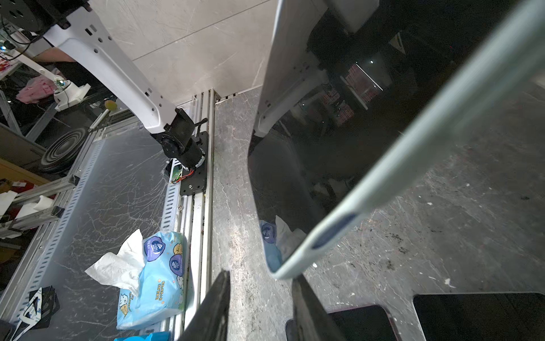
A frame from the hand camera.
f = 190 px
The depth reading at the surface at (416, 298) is 26.5 centimetres.
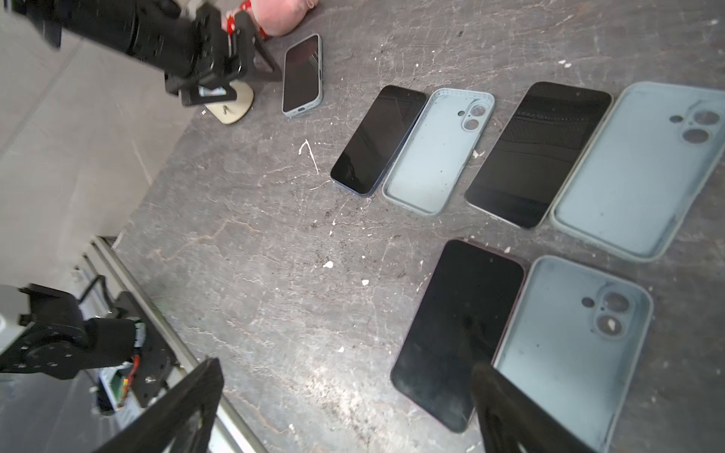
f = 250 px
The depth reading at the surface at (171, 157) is 54.8 centimetres.
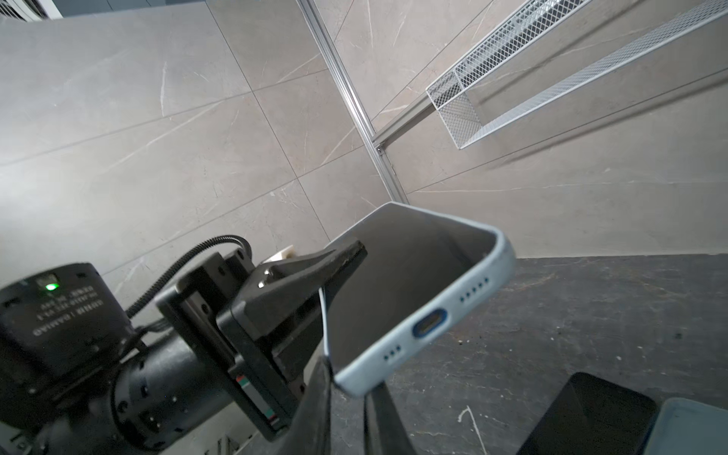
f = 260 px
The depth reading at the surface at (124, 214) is 55.2 centimetres.
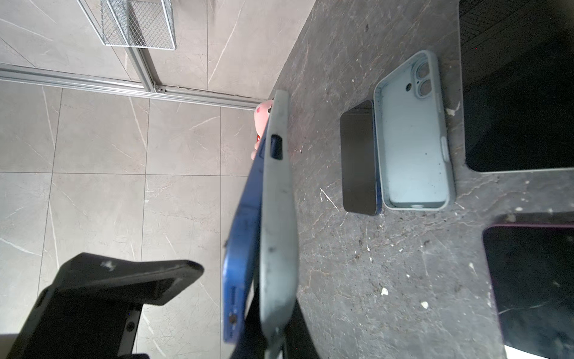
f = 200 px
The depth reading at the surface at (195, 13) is 46.9 centimetres.
